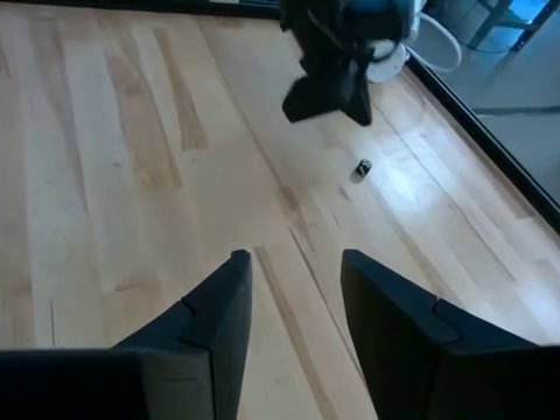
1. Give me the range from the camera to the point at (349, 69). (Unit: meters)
roughly 0.358 meters
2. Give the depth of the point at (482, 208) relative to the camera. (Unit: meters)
roughly 0.486 meters
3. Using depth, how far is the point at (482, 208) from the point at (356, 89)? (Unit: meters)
roughly 0.234 meters
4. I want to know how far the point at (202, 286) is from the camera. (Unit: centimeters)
roughly 8.1 centimeters
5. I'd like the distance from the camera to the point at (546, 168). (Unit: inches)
roughly 94.1 inches
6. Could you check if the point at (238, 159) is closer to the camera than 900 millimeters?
yep
